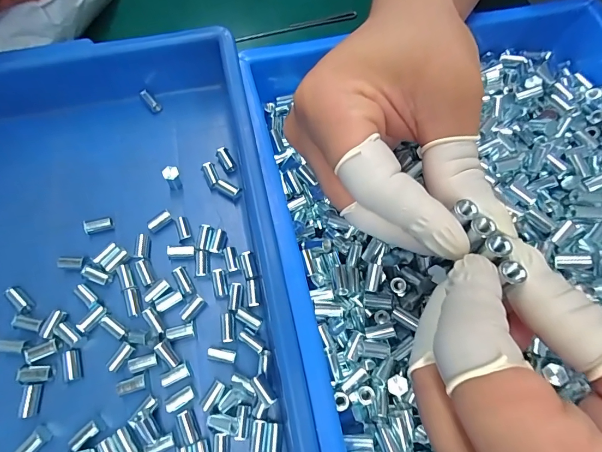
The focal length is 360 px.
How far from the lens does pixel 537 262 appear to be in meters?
0.129

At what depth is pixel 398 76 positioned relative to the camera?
0.145 m

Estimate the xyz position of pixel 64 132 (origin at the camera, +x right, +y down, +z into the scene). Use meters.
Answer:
(-0.186, -0.073, 0.270)

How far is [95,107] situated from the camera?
0.274 metres

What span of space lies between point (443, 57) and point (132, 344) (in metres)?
0.216

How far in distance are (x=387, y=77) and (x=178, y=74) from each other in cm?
19.0

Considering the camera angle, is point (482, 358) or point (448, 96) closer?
point (482, 358)

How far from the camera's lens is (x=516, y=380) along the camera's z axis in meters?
0.090

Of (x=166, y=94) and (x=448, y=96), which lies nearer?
(x=448, y=96)

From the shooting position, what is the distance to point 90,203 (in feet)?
0.799

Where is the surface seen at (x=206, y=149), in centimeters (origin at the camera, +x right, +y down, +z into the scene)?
(-7.1, -5.8, 26.6)

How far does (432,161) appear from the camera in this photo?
15.1 centimetres

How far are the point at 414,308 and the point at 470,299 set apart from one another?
10.4cm

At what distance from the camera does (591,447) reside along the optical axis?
0.265 feet

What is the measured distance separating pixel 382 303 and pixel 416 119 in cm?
10.6

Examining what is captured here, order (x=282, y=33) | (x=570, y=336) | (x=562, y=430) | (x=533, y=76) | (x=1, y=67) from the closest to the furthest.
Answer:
1. (x=562, y=430)
2. (x=570, y=336)
3. (x=1, y=67)
4. (x=533, y=76)
5. (x=282, y=33)

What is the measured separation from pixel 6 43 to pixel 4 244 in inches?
5.81

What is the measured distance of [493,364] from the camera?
9.3cm

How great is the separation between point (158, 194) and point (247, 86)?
0.097 metres

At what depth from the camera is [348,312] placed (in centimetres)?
21.6

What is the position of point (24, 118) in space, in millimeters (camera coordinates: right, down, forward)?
(-217, -84, 269)

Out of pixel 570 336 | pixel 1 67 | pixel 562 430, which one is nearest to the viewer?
pixel 562 430

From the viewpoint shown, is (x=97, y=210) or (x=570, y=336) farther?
(x=97, y=210)
